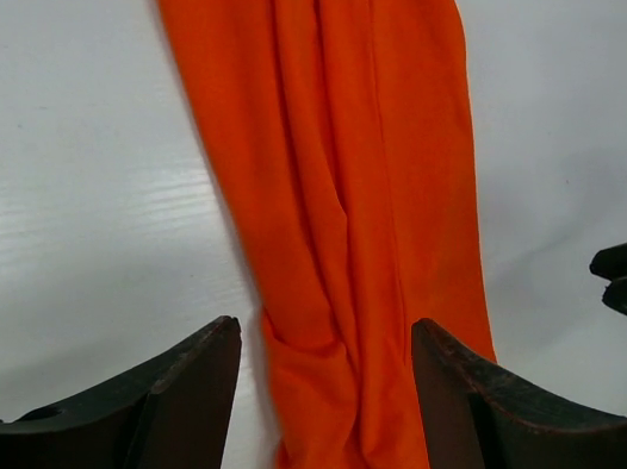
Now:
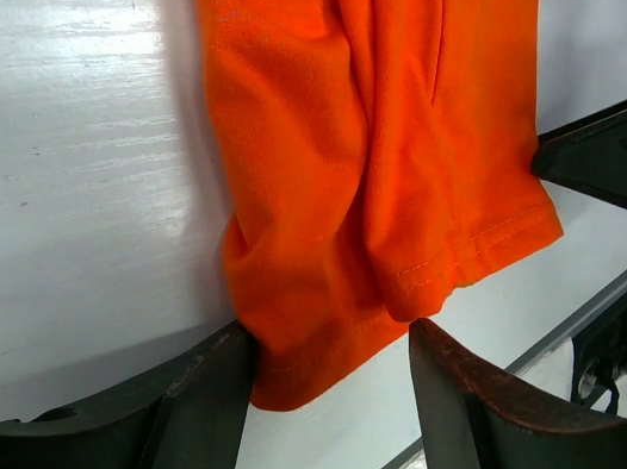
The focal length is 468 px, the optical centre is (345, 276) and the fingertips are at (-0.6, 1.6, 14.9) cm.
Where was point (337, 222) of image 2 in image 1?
[343, 441]
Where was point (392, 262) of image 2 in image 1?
[381, 461]
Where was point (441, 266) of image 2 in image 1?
[414, 460]
